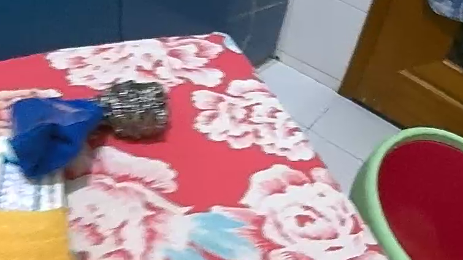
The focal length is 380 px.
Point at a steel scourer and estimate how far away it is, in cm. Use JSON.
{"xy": [138, 107], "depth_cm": 25.9}
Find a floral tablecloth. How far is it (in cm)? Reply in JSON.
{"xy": [221, 189], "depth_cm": 26.5}
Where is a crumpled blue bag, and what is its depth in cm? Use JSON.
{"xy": [53, 134], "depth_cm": 20.6}
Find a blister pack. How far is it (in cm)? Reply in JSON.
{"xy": [25, 189], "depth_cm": 19.9}
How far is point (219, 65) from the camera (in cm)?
37.5
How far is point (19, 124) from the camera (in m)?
0.198
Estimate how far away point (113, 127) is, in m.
0.271
